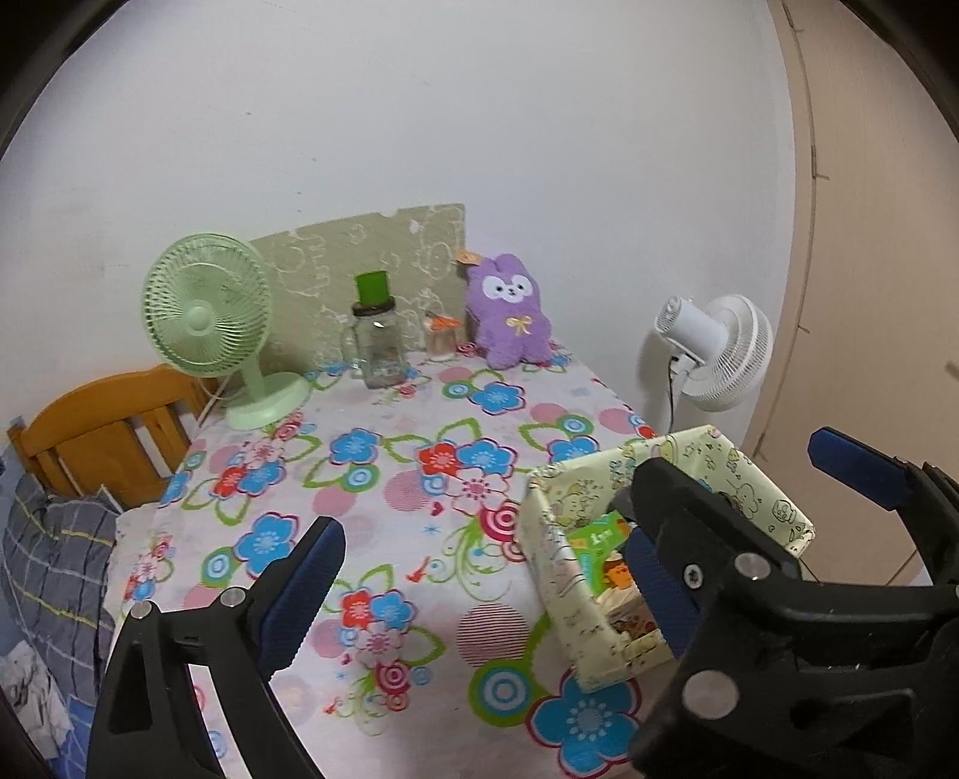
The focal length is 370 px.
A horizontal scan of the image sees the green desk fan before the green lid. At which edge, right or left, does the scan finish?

right

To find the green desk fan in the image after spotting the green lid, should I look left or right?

left

